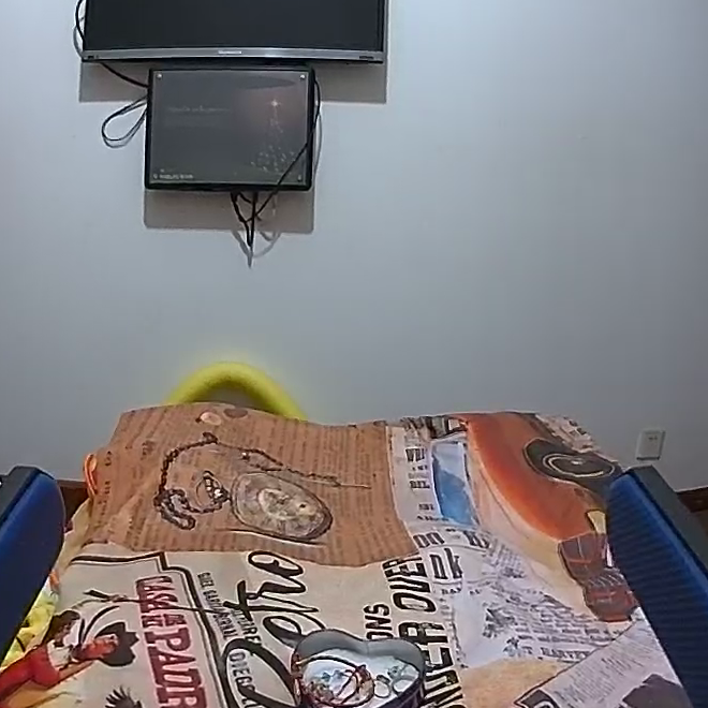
Question: Is the smaller screen located at (229, 128) too wide for the robot's fingers, which open to 0.2 m?
Answer: Yep.

Question: Which lateral direction should the smaller screen located at (229, 128) be displaced in so that it is horizontally centred in the frame, the camera remaining stationary?
Answer: Right.

